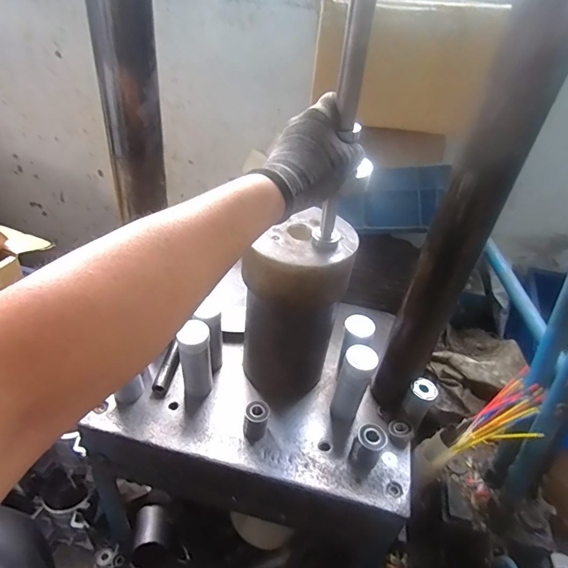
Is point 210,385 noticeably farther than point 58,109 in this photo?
No

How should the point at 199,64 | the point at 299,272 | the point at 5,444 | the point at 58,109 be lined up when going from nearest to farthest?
the point at 5,444 < the point at 299,272 < the point at 199,64 < the point at 58,109

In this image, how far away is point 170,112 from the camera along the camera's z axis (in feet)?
3.607

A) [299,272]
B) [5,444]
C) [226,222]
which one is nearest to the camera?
[5,444]

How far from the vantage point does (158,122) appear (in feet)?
1.576

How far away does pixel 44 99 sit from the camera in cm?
113.6

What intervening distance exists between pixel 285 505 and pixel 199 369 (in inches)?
9.00

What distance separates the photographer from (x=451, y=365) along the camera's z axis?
0.789 metres

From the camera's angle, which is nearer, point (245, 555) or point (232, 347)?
point (232, 347)

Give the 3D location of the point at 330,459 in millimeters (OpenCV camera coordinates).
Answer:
(64, 242, 572)

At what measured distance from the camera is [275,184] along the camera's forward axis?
1.204 feet

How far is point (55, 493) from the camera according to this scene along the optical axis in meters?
0.823

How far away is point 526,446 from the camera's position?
0.565 metres

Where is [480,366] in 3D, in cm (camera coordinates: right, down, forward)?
(36.6, 15.4, 77.1)

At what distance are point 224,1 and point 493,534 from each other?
1096 millimetres

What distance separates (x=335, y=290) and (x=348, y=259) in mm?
43

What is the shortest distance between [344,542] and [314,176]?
55.9 cm

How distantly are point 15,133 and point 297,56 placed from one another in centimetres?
85.4

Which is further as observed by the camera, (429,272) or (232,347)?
(232,347)

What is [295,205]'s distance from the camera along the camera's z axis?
1.280ft

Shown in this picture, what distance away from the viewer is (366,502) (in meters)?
0.531

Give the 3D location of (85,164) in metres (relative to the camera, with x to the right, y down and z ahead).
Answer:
(-0.564, -0.338, 1.176)

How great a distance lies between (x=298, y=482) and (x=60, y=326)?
1.357ft
